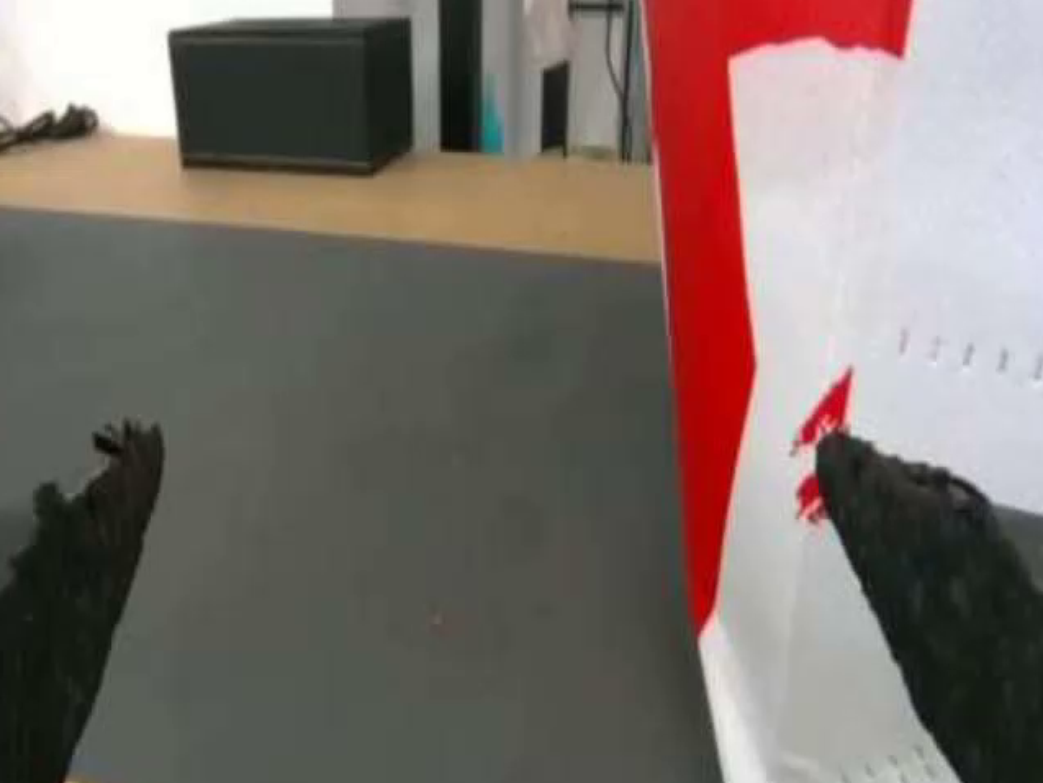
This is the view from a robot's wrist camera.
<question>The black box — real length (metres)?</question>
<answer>approximately 0.227 m</answer>
